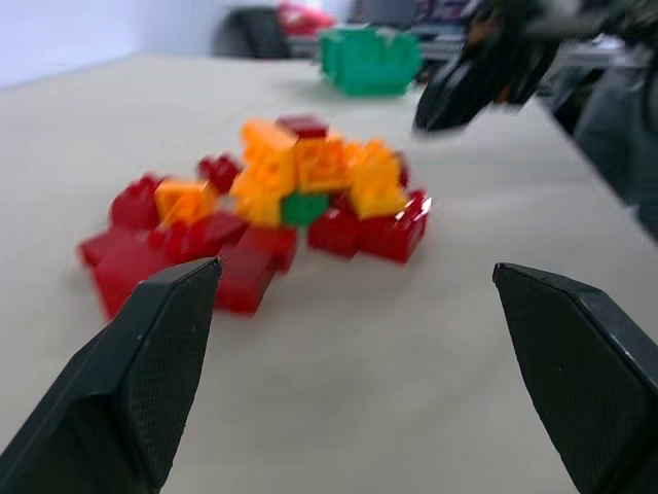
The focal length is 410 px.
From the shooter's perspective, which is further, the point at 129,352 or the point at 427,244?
the point at 427,244

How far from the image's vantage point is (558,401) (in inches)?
2.93

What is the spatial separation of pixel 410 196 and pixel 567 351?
199 mm

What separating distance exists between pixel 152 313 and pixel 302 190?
177mm

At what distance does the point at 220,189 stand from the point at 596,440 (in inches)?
10.92

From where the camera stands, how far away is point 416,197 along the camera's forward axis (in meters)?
0.262

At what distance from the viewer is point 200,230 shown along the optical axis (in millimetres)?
222

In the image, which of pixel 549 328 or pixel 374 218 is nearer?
pixel 549 328

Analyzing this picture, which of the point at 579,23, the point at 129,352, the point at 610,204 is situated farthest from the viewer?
the point at 610,204

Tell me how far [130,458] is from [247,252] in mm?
158

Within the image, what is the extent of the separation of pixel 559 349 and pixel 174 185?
227mm

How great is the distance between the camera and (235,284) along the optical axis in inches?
7.70

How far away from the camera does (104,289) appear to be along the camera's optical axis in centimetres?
19.3

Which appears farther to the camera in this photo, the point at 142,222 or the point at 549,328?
the point at 142,222

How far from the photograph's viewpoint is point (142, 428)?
2.41 inches

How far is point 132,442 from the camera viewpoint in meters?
0.060

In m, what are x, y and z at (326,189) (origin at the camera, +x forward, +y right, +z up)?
(0.241, -0.001, 0.035)

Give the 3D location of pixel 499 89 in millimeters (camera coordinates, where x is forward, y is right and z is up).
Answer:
(233, 99, 93)

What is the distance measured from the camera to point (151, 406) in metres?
0.064

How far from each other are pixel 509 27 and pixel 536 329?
200mm

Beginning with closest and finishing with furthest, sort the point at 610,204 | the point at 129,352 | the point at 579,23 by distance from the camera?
the point at 129,352
the point at 579,23
the point at 610,204

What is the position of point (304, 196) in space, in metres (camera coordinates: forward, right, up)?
(0.242, -0.014, 0.031)

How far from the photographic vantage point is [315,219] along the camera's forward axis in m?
0.248
